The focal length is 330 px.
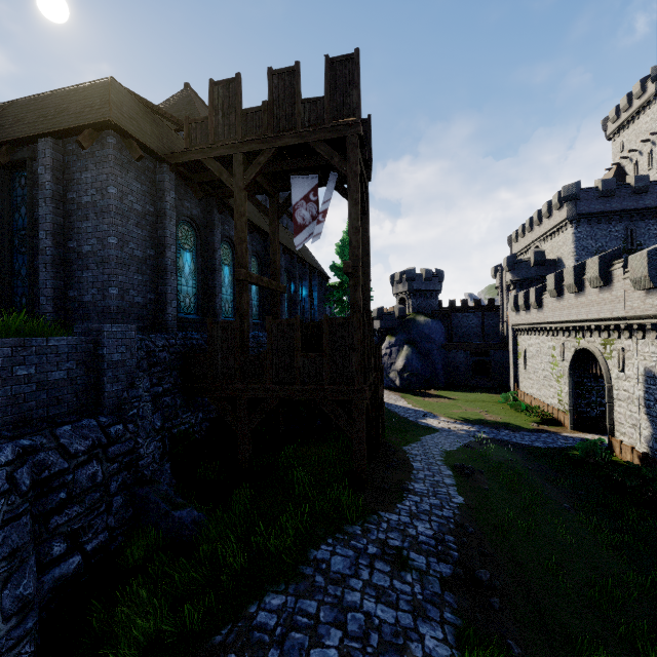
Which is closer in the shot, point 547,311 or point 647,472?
point 647,472

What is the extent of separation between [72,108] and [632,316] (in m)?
26.3

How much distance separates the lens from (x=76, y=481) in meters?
6.73

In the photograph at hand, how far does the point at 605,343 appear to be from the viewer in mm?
20969

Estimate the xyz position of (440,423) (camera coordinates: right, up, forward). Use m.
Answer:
(9.54, -8.06, 27.89)

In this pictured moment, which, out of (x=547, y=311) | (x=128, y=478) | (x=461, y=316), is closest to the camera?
(x=128, y=478)

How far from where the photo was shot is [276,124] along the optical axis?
1057 cm

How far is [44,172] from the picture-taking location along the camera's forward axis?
384 inches

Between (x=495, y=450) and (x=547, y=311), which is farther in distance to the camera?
(x=547, y=311)

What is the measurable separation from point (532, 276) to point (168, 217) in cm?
4373

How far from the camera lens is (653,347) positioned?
55.6ft

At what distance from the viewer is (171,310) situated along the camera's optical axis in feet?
37.7

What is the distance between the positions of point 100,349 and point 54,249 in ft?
13.6

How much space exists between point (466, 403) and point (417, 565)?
31020mm

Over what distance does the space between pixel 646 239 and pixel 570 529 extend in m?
37.8

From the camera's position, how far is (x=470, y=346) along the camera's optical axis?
151ft

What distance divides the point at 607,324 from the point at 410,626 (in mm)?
21990

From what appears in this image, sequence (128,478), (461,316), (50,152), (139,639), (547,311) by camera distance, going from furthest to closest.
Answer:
(461,316), (547,311), (50,152), (128,478), (139,639)

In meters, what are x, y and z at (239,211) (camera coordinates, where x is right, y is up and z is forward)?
(-2.93, 3.84, 10.84)

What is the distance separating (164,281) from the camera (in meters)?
11.4

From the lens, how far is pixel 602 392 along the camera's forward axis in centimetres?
2492

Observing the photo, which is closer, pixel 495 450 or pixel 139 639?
pixel 139 639

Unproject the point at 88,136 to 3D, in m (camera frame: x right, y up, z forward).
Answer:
(-6.84, 5.49, 9.38)
